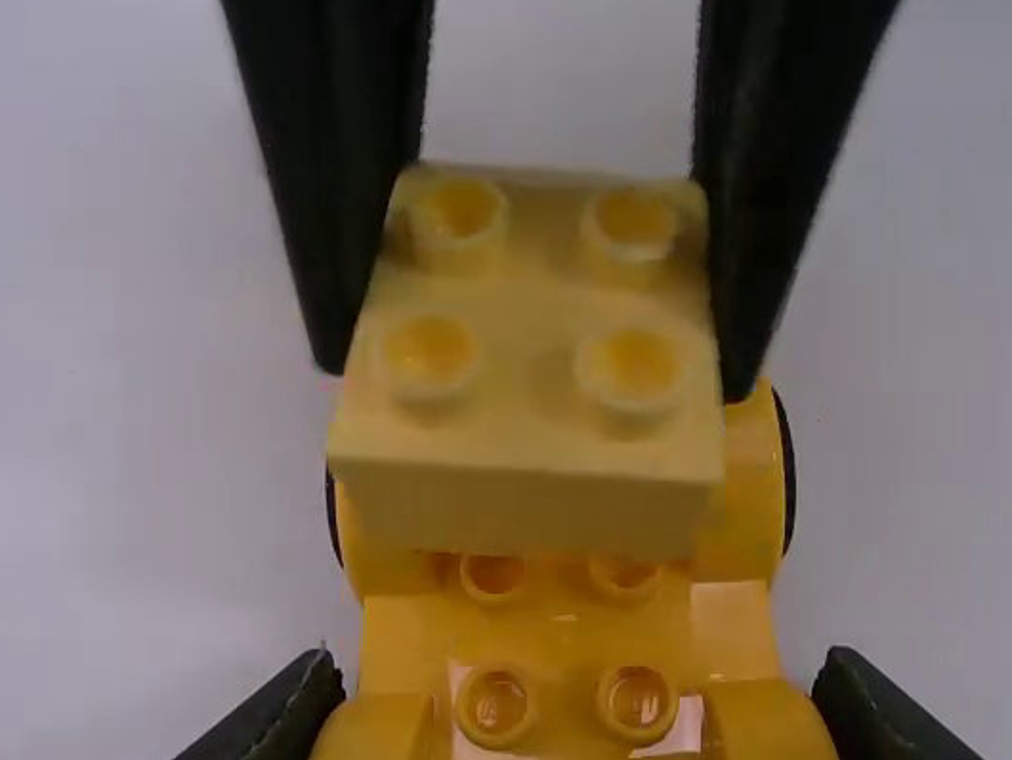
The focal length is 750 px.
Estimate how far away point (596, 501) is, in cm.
7.0
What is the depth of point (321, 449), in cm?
12.5
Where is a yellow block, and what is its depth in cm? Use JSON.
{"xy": [531, 403], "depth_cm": 6.8}
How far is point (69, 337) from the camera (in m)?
0.139
